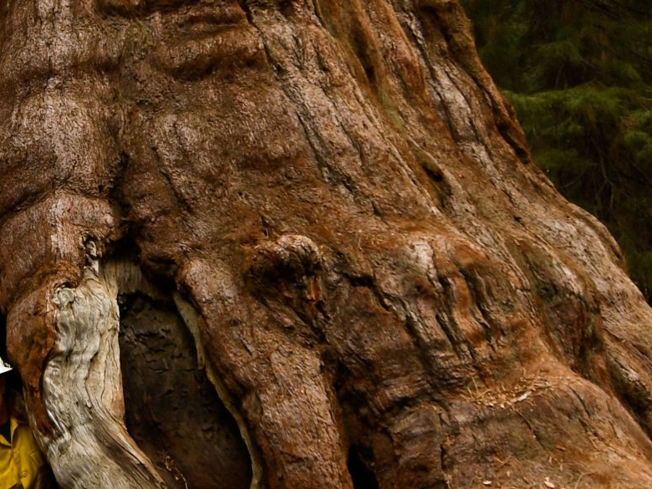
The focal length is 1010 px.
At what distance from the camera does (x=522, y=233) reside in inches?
171

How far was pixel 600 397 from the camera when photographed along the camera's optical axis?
3.68 m

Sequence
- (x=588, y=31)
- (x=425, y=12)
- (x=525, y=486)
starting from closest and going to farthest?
(x=525, y=486), (x=425, y=12), (x=588, y=31)

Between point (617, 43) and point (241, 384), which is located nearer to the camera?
point (241, 384)

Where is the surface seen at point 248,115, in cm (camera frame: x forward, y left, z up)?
(401, 30, 50)

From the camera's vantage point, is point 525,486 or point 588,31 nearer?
point 525,486

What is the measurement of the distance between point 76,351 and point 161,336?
365 mm

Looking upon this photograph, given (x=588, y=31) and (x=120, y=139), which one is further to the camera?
(x=588, y=31)

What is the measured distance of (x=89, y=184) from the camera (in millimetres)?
3910

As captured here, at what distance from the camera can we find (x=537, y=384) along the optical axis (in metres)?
3.57

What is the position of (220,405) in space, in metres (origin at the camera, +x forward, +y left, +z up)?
(3.55, 0.37, -0.54)

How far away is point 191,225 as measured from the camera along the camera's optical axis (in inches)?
150

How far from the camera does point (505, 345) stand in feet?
12.0

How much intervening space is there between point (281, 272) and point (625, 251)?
7398 millimetres

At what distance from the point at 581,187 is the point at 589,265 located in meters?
6.34

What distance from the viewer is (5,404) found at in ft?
11.9

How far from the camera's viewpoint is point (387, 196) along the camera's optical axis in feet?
13.0

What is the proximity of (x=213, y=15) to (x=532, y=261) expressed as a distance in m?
1.53

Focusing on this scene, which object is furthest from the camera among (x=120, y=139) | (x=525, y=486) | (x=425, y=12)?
(x=425, y=12)

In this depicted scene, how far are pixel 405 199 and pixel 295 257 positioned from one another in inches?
24.6

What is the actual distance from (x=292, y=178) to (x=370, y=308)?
617 millimetres

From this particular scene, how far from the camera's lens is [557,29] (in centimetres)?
1087

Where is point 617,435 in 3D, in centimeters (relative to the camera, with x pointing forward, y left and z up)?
(360, -84, -56)
